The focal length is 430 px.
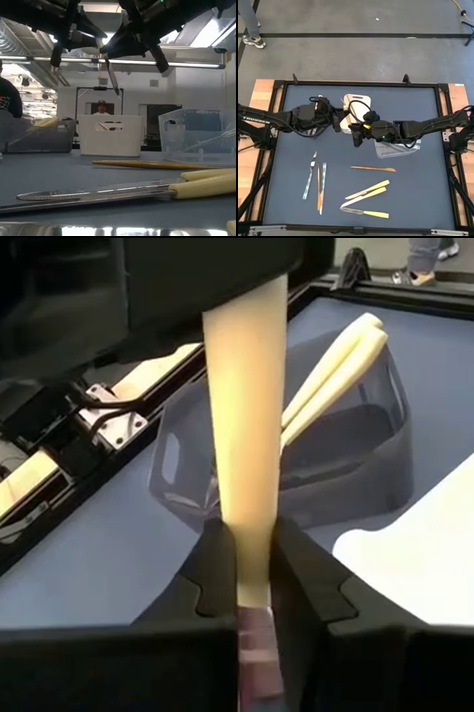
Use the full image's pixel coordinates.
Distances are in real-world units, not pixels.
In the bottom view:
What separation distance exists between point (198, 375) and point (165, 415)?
17.6cm

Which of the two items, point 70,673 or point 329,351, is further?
point 329,351

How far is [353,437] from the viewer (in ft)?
1.258

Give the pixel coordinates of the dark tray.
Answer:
(381, 436)

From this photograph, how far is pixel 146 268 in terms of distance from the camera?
0.085 meters

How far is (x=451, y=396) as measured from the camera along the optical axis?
1.219ft

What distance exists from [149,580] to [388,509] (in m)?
0.213

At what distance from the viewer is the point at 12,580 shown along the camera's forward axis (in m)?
0.473

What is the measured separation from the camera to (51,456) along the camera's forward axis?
477 millimetres

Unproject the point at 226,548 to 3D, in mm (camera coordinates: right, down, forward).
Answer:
(-2, 15, 87)

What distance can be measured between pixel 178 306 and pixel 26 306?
41 millimetres

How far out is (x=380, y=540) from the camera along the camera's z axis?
0.803ft

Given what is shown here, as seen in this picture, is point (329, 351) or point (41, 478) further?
point (41, 478)

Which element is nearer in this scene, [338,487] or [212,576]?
[212,576]

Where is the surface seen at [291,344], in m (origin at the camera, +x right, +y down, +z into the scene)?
(0.066, -0.160, 0.526)

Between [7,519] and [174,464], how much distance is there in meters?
0.272

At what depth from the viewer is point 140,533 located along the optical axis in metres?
0.431

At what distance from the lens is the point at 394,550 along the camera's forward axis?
25.1 centimetres
